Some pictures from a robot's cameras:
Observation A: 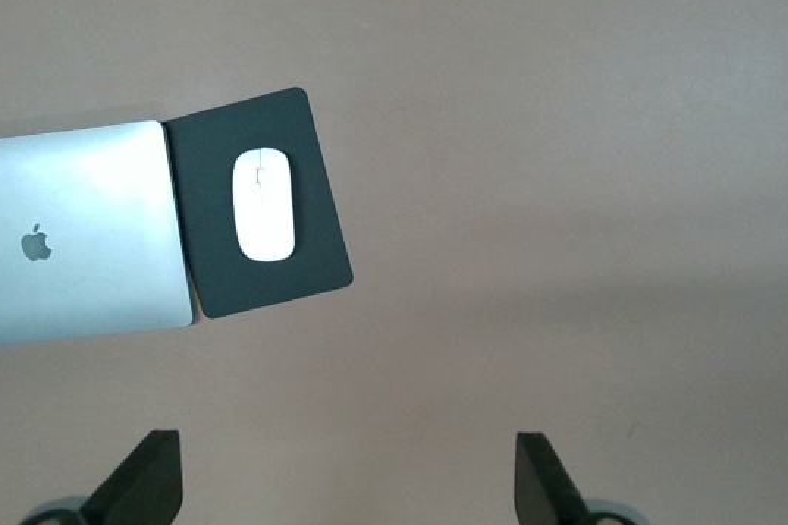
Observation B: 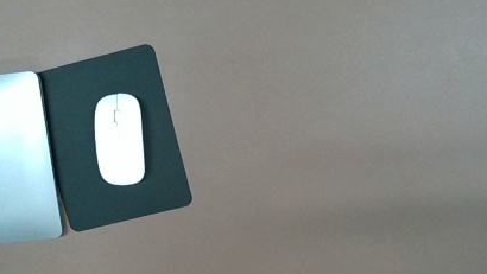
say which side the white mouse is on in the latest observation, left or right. Left
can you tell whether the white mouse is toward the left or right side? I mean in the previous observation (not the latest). Left
